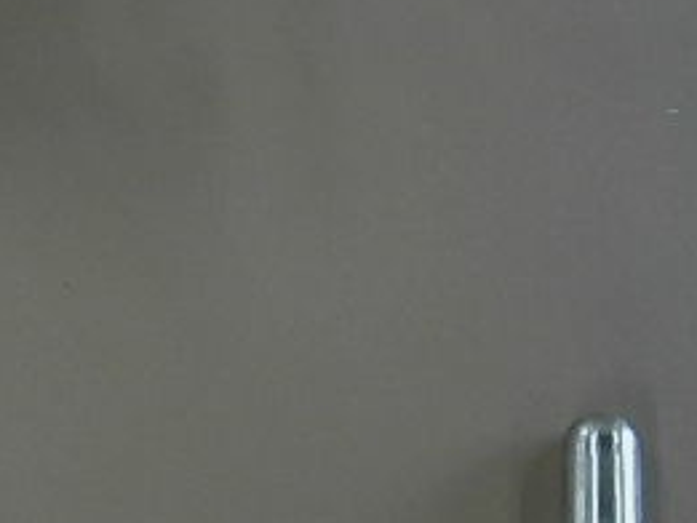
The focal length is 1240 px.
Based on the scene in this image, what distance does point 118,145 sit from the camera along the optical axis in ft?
1.366

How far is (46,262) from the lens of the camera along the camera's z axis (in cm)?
40.8

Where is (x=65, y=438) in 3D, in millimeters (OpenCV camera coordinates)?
(-92, 58, 399)

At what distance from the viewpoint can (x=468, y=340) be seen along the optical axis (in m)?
0.413

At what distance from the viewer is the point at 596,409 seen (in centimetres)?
41.2

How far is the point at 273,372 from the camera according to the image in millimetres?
407

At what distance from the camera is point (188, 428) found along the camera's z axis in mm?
402

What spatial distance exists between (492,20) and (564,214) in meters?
0.072

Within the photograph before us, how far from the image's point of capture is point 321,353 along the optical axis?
1.341 feet

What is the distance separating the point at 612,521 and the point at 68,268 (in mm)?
194

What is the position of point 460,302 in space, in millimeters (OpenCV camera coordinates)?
(37, 14, 415)

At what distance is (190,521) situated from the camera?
1.303ft

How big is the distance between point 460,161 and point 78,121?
0.130m

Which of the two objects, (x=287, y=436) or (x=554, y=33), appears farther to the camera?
(x=554, y=33)

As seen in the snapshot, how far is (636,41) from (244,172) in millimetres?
142

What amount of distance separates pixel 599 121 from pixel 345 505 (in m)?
0.156

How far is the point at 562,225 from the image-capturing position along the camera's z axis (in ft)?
1.381

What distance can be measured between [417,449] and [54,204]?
14.5cm

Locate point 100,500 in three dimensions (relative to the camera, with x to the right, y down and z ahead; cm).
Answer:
(-8.0, 7.7, 39.7)
